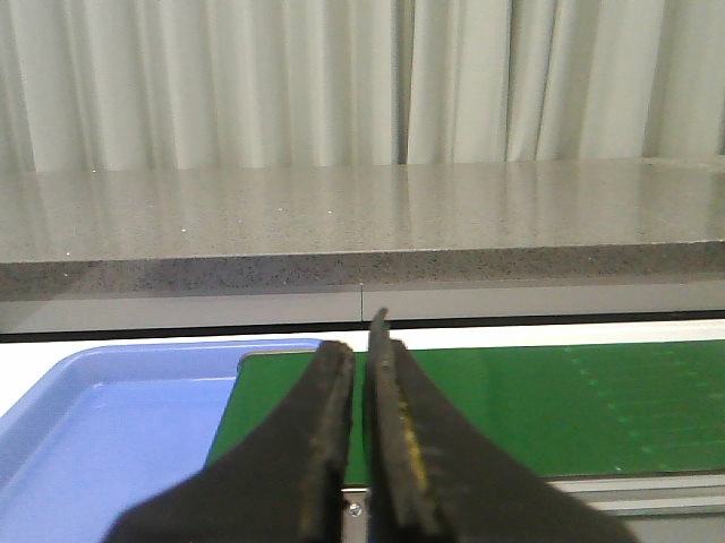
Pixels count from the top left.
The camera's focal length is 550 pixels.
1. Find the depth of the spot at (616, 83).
approximately 1148 millimetres
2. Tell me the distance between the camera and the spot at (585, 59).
approximately 1141 millimetres
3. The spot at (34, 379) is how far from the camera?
approximately 535 millimetres
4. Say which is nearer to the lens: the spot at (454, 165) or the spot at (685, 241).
the spot at (685, 241)
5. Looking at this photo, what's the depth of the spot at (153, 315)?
approximately 628 millimetres
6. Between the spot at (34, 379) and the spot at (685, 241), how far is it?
approximately 678 millimetres
